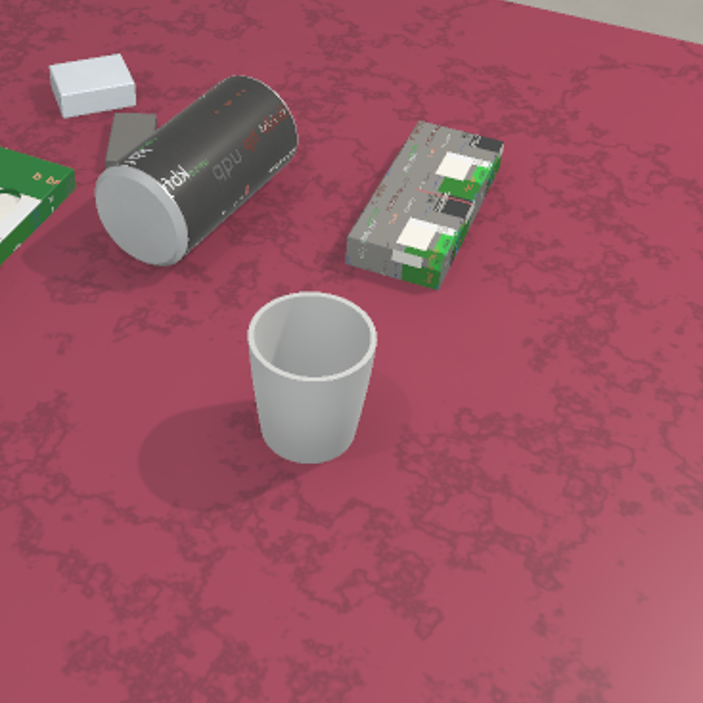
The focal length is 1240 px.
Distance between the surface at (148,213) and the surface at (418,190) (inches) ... 6.5
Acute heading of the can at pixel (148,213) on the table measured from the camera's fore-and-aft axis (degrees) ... 28
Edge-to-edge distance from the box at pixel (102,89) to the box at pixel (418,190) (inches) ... 7.5
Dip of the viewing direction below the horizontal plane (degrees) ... 44
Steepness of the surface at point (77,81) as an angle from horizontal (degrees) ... 1
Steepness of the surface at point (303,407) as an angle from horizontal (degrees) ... 85
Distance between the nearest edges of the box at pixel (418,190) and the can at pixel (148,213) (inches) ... 2.3
